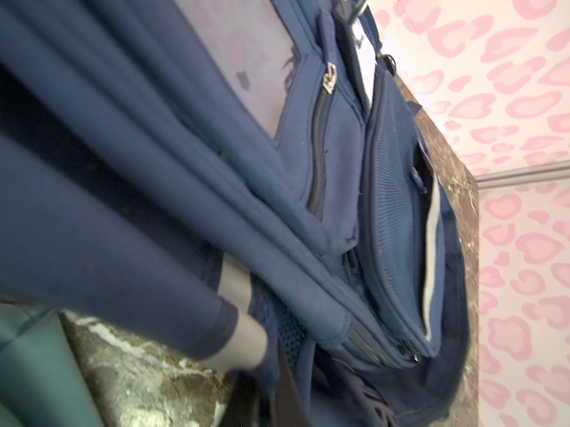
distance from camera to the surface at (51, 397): 11.0 centimetres.
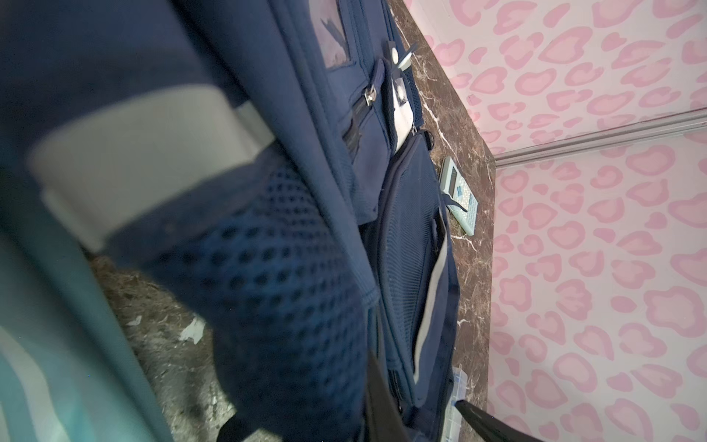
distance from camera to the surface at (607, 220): 60.4 centimetres.
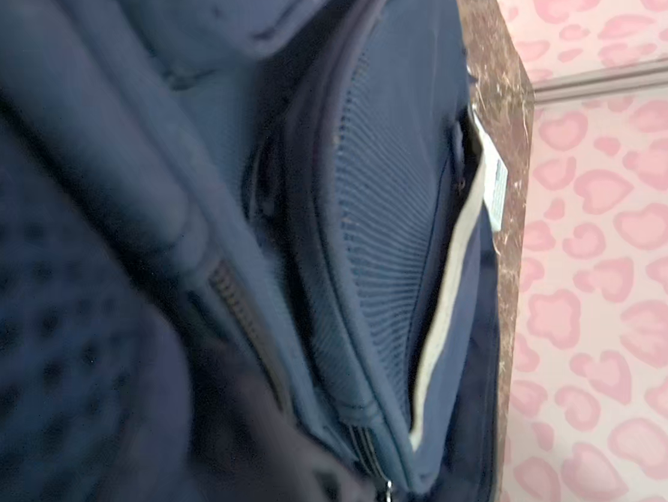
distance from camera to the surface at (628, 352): 69.1 centimetres.
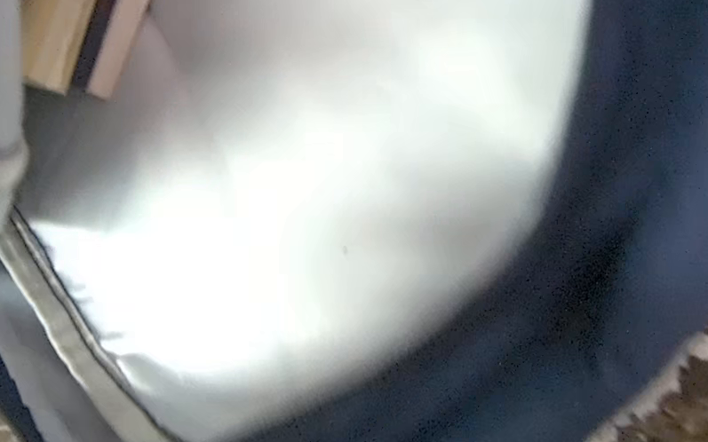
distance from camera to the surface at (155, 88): 16.4 centimetres.
